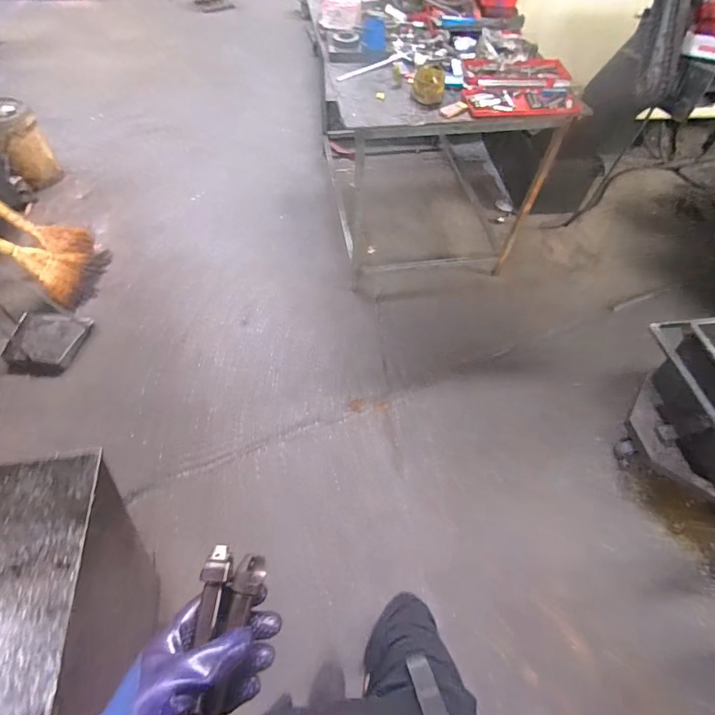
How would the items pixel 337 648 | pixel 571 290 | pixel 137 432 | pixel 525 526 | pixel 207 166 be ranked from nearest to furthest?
pixel 337 648 → pixel 525 526 → pixel 137 432 → pixel 571 290 → pixel 207 166

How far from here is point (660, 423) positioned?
1.289m

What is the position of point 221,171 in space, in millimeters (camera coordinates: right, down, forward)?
(-785, -1070, 2293)

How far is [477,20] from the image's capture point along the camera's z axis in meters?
1.547

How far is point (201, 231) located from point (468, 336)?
4.702 ft

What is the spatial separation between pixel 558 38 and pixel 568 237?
0.831 meters

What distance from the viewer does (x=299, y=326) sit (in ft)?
5.716

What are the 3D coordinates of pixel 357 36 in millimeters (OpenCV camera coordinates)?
(1, -1171, 1455)

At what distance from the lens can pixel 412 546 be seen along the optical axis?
1305 mm

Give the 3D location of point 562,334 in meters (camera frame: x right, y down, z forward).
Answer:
(0.909, -0.102, 1.771)

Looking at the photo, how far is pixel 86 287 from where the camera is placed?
1.754 m

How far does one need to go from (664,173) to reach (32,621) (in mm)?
3168

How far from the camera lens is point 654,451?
4.237ft

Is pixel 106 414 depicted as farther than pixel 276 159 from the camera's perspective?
No

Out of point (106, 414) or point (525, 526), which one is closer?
point (525, 526)

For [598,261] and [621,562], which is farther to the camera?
[598,261]

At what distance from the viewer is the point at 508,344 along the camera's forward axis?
177.6 cm

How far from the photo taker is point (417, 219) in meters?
2.163

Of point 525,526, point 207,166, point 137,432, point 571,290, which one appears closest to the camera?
point 525,526

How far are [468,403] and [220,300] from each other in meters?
1.168

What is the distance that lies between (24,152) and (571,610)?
9.415ft

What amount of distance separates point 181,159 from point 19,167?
76.1cm

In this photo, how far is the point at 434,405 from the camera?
5.179 ft
